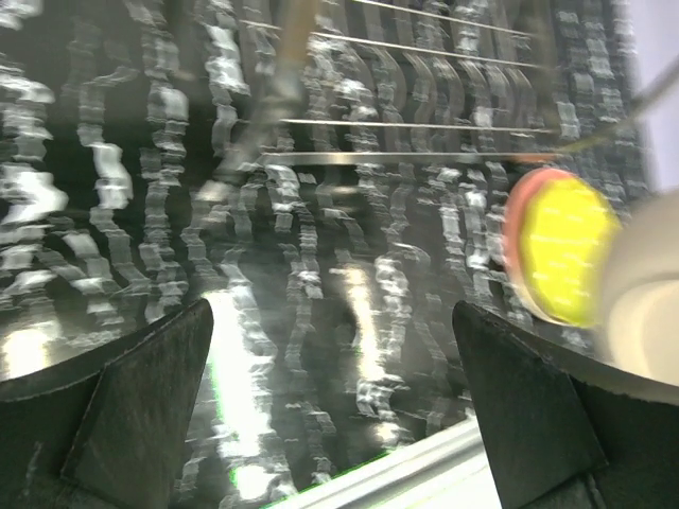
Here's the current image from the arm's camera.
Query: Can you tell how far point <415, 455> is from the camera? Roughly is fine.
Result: Approx. 43 cm
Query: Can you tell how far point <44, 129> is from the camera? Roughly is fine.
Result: Approx. 31 cm
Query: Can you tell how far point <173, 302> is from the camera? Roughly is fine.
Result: Approx. 34 cm
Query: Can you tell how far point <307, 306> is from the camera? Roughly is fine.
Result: Approx. 39 cm
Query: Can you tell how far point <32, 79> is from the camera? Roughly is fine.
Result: Approx. 31 cm
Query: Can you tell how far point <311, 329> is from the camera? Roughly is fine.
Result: Approx. 39 cm
